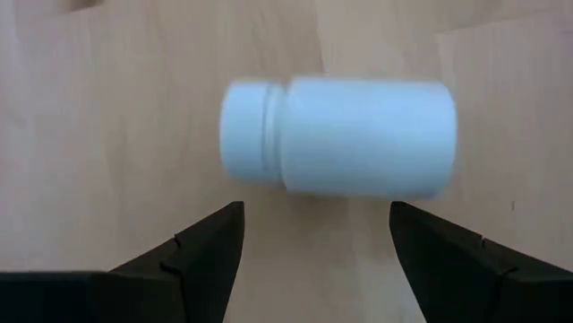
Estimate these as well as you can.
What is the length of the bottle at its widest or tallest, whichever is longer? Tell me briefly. The estimated length of the bottle is 69mm.
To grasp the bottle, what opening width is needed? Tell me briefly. A grasp on the bottle requires a jaw opening of about 36mm.
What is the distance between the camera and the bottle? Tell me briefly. The depth of the bottle is 82mm.
